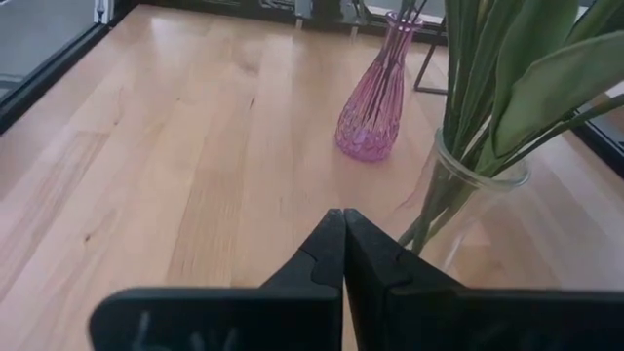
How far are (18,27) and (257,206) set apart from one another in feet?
8.269

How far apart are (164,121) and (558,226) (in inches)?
17.00

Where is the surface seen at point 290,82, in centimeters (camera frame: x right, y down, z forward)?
(-3.4, -12.9, 44.3)

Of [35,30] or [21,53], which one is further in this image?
[35,30]

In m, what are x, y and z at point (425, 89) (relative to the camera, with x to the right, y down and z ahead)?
(0.171, -0.132, 0.489)

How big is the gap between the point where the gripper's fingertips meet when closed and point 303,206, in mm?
186

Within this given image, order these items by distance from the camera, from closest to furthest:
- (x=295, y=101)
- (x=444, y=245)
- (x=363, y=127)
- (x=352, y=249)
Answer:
(x=352, y=249)
(x=444, y=245)
(x=363, y=127)
(x=295, y=101)

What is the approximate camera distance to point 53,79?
372 mm

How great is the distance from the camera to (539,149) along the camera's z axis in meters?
0.424

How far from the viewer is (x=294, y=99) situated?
1.361 ft

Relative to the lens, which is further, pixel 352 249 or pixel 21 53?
pixel 21 53

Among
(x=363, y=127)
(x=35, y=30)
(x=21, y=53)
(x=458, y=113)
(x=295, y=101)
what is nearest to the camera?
(x=458, y=113)

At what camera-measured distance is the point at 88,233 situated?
0.241 meters

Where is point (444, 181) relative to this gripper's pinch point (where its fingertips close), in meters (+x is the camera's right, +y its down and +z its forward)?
(0.054, -0.015, 0.048)

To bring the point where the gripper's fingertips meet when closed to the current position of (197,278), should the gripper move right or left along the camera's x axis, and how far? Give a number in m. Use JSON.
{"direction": "left", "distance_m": 0.096}

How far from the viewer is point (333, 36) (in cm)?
57.7

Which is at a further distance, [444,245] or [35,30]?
[35,30]

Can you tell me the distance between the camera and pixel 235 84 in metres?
0.420

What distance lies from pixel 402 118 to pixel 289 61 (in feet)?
0.637

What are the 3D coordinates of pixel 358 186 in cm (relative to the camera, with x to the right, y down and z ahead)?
(4.4, 1.2, 32.2)

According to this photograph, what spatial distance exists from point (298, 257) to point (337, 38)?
56.9cm

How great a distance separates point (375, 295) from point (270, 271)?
0.188m

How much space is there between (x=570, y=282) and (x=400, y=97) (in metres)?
0.226

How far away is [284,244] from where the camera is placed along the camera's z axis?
10.32 inches

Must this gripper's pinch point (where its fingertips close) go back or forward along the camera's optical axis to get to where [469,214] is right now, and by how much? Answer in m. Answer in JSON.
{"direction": "forward", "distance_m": 0.055}

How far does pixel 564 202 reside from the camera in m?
0.355

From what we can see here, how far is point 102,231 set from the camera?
0.245 meters
